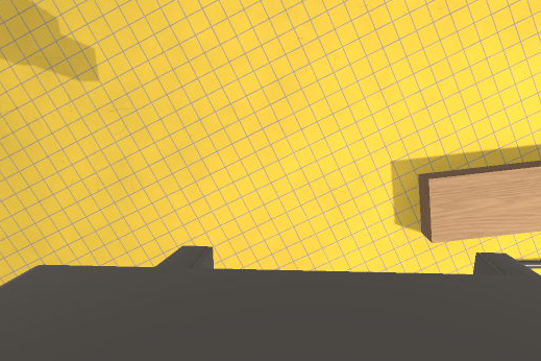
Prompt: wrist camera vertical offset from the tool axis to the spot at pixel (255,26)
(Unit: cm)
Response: up by 11.4

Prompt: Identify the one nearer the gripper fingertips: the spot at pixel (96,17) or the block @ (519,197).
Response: block @ (519,197)

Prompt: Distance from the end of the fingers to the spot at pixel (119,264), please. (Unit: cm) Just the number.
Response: 27.9

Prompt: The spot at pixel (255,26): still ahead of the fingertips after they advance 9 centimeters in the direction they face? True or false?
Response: True

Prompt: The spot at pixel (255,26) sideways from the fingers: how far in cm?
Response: left by 5.7

